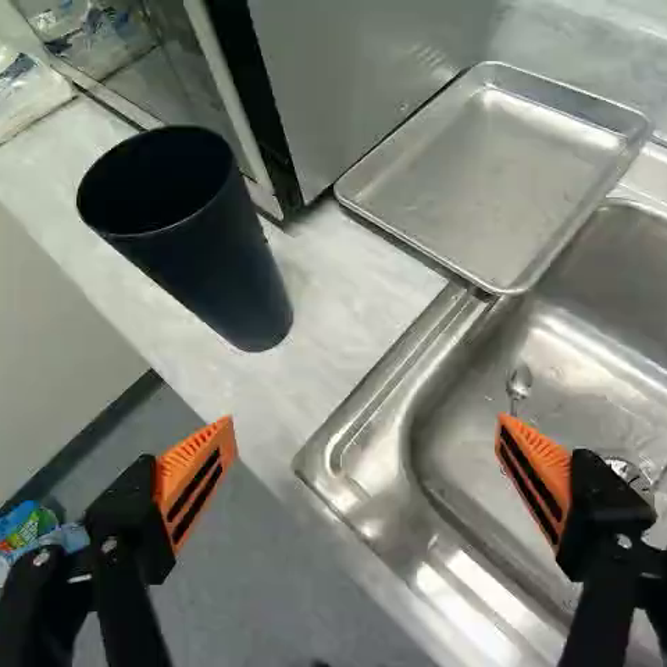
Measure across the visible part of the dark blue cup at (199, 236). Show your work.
True size ≈ 8.3 cm
Endpoints: (159, 286), (244, 183)
Apparent size = √((244 − 159)² + (286 − 183)²) = 134 px
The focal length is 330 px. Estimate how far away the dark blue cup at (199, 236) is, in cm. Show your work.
Distance from the camera = focal length × true size / apparent size = 330 × 8.3 / 134 = 20.4 cm
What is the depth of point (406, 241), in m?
0.342
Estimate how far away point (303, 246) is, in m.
0.374
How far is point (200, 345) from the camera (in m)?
0.340
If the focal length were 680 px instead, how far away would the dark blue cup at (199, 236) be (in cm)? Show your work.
Distance from the camera = focal length × true size / apparent size = 680 × 8.3 / 134 = 42.1 cm
